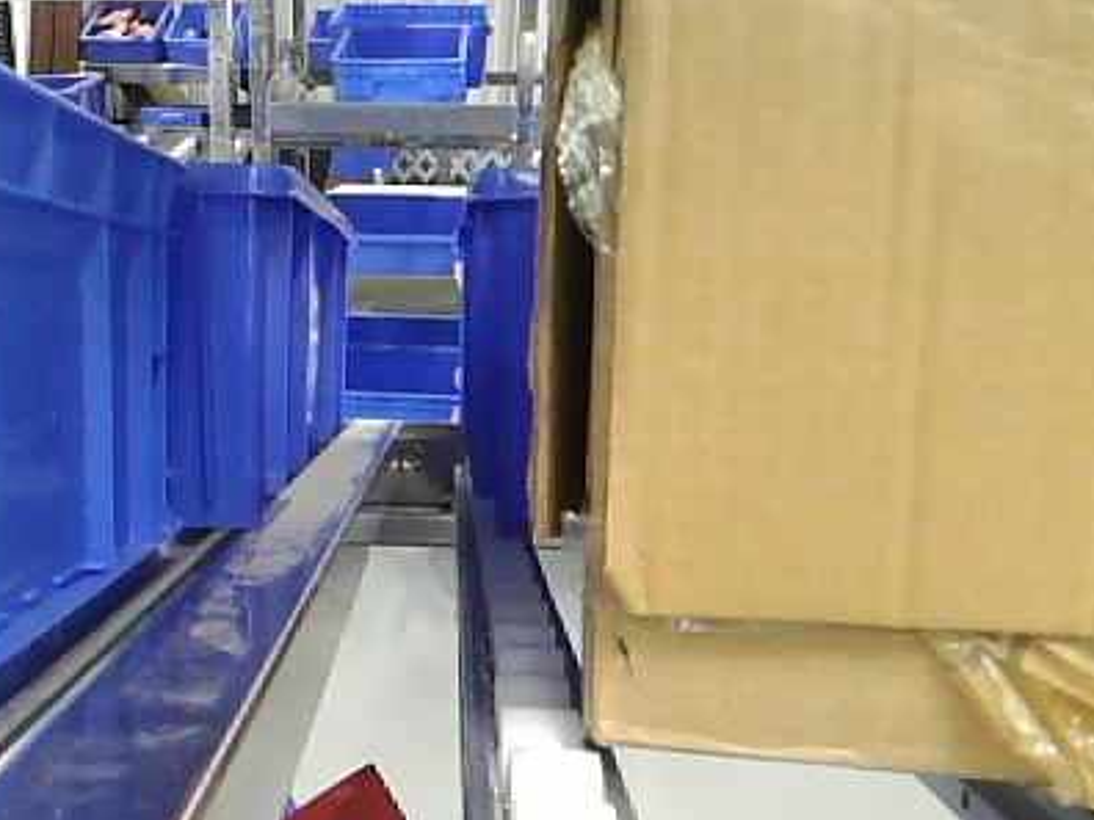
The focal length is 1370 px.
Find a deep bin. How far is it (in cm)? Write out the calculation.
Position in the image: (261, 291)
Opposite edges: (253, 519), (265, 166)
Apparent size = √((265 − 253)² + (519 − 166)²) = 353 px
Physical size ≈ 16.8 cm
Distance from the camera = focal length × physical size ÷ apparent size = 1370 × 16.8 ÷ 353 = 65.2 cm
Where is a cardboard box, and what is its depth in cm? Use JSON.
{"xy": [910, 382], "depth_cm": 29.7}
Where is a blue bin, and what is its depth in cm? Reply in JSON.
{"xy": [501, 236], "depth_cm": 64.3}
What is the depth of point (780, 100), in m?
0.29
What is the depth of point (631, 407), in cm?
30.3
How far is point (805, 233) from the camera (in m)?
0.29
